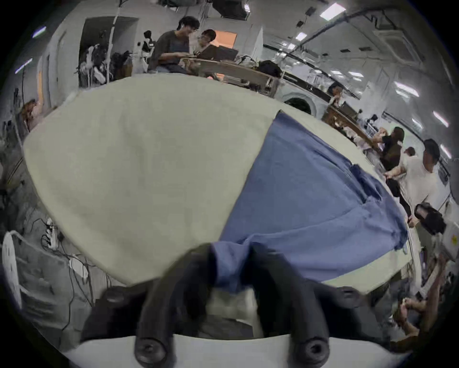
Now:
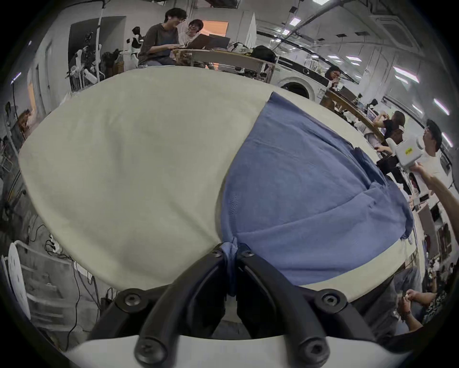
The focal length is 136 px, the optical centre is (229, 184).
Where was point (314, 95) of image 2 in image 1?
[316, 111]
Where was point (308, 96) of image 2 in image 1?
[310, 112]
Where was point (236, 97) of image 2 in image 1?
[246, 112]
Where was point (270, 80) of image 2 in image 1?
[274, 95]
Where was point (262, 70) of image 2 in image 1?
[267, 84]
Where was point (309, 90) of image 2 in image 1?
[312, 106]
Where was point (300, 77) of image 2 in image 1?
[303, 92]
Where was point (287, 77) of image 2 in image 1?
[291, 92]
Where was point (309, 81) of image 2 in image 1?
[312, 96]
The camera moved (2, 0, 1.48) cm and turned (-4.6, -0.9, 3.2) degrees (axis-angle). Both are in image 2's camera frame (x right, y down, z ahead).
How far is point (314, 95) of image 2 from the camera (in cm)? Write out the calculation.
Match in image 1: (316, 111)
Lens distortion: too large to triangulate
Estimated depth ≈ 104.4 cm
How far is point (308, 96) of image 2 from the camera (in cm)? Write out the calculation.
Match in image 1: (310, 112)
Lens distortion: too large to triangulate
Estimated depth ≈ 109.3 cm
